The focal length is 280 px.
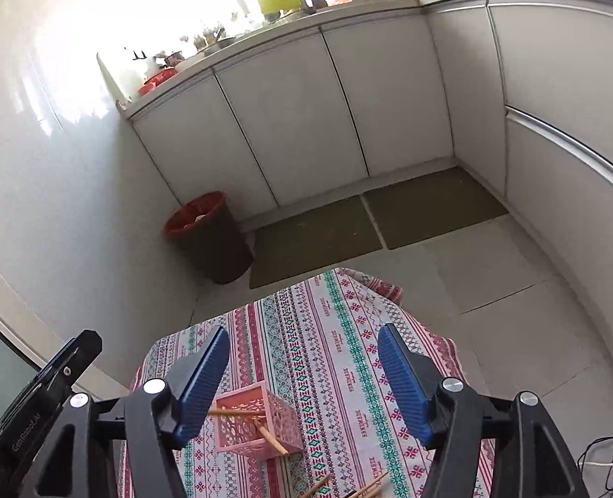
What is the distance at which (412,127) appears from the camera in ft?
3.245

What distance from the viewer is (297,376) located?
0.403 metres

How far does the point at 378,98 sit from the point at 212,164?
2.289 ft

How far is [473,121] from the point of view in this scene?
0.786 m

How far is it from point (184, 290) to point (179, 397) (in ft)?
3.428

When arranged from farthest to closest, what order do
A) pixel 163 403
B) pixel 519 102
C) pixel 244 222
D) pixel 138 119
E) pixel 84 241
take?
1. pixel 244 222
2. pixel 138 119
3. pixel 84 241
4. pixel 519 102
5. pixel 163 403

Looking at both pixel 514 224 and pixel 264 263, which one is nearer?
pixel 514 224

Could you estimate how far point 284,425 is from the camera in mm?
295

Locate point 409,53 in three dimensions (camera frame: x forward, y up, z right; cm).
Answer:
(79.3, 72.4, 37.9)

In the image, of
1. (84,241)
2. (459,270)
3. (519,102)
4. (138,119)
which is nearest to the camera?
(519,102)

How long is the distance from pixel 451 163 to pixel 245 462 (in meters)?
1.281

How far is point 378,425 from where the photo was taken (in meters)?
0.302

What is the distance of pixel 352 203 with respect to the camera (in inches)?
46.87

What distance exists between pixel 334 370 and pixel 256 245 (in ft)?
2.884

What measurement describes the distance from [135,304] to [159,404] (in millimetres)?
834

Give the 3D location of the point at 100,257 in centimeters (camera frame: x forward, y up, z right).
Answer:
(64.3, -1.7, -58.9)

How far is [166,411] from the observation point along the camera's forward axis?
66 mm

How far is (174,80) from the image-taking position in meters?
0.807

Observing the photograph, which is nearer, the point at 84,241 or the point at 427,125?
the point at 84,241

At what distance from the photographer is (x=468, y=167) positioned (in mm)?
1001

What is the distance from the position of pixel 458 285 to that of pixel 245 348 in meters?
0.598

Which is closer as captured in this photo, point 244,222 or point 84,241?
point 84,241

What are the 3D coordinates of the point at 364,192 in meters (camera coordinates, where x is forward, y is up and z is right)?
(1.203, 0.249, 0.255)
